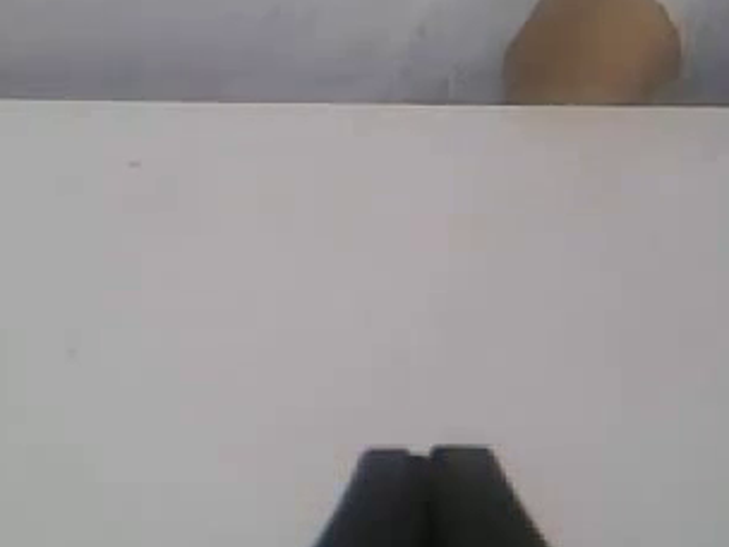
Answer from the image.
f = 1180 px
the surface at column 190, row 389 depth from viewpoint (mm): 461
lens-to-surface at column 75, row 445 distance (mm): 434
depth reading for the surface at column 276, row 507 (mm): 398
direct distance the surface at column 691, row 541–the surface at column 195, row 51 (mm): 486
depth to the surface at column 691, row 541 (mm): 377
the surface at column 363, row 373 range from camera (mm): 465
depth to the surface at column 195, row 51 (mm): 752
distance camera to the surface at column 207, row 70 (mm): 758
